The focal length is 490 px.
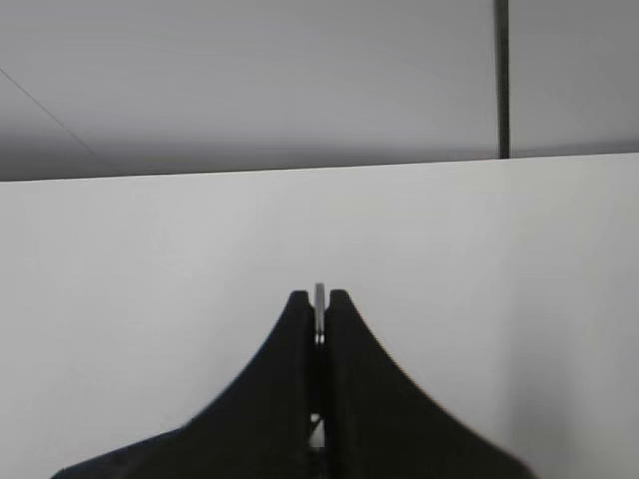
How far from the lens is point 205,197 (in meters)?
0.41

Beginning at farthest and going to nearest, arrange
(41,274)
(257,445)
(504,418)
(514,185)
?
(41,274) > (514,185) > (504,418) > (257,445)

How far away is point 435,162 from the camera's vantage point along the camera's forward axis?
37.5 cm

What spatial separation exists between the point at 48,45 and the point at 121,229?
5.97 inches

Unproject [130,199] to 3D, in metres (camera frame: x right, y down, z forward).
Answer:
(-0.170, -0.020, 0.438)

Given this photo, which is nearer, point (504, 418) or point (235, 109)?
point (504, 418)

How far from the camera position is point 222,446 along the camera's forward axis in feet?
0.20

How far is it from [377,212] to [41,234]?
312 millimetres

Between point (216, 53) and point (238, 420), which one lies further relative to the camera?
point (216, 53)

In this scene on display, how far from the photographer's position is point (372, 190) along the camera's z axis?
0.36m

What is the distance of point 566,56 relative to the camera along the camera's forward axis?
26.4 centimetres

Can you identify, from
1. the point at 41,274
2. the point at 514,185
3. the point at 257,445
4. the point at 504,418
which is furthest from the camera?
the point at 41,274

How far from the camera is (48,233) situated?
447mm

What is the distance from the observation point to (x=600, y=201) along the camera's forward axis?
0.981 ft

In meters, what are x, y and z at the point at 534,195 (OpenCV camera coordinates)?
(0.136, -0.017, 0.315)

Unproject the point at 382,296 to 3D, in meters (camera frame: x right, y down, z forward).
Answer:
(0.039, 0.049, 0.316)

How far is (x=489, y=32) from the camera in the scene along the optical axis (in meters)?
0.26

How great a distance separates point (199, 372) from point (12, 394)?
0.510ft

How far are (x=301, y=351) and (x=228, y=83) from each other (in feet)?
0.98

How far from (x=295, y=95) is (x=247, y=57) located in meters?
0.04

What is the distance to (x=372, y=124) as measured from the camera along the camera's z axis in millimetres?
355

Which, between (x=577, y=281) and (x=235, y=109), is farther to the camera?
(x=235, y=109)

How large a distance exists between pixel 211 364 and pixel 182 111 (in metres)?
0.20
